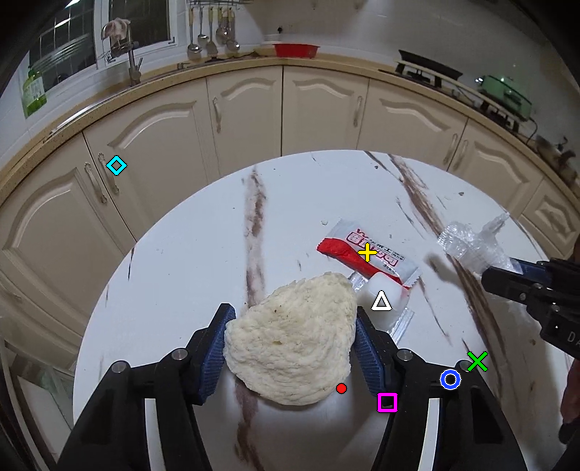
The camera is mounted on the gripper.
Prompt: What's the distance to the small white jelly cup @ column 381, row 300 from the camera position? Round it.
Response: 12 centimeters.

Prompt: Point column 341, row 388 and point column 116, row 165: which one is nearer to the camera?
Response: Point column 341, row 388.

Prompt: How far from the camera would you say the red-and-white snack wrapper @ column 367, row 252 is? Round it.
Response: 16 centimeters.

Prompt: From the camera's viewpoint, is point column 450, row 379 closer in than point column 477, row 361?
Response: Yes.

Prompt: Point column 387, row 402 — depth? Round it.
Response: 7 centimeters.

